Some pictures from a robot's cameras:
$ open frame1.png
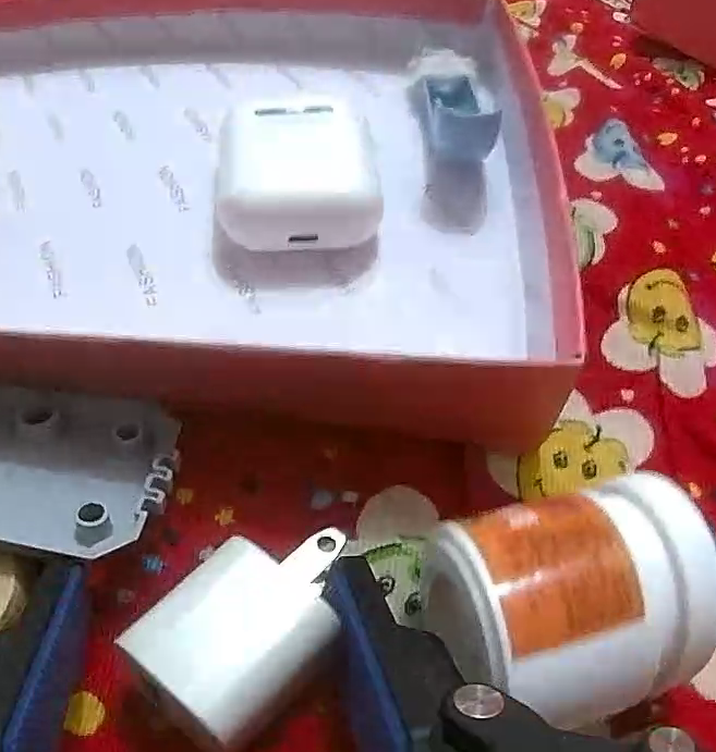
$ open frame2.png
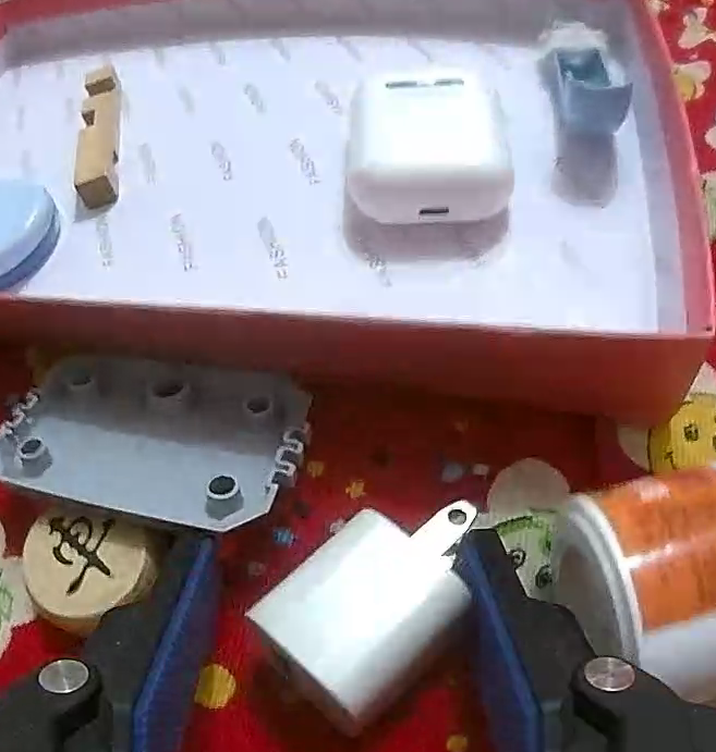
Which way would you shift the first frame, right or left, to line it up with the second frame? right
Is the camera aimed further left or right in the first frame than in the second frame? right
